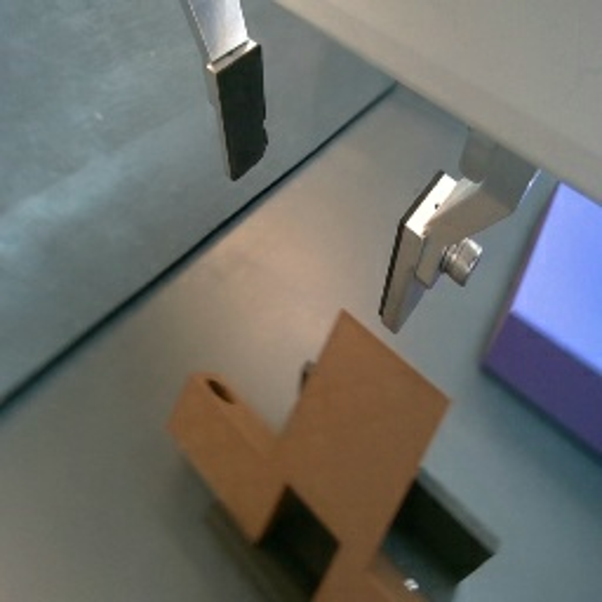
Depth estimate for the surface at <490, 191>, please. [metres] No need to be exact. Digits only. 0.10
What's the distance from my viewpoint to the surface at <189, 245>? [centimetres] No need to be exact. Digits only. 32
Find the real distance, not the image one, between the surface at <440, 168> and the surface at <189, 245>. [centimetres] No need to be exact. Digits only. 31
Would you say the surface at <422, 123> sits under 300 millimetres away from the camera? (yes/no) No.
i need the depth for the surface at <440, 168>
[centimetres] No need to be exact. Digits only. 44
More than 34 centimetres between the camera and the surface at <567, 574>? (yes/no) No.
